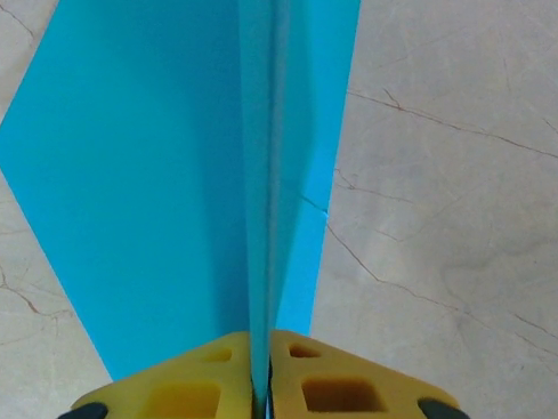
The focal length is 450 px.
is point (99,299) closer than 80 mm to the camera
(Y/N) N
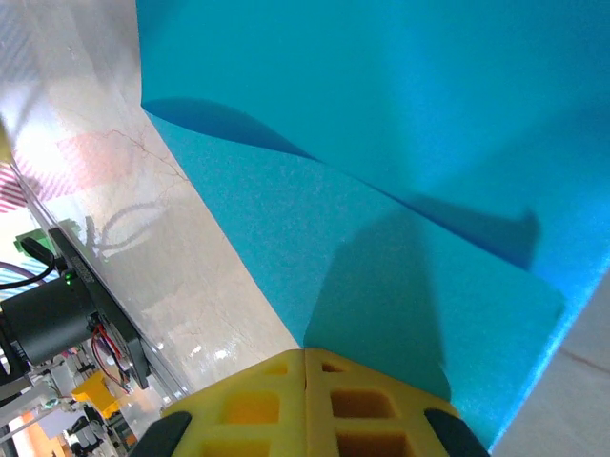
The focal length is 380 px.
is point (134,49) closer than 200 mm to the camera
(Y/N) Y
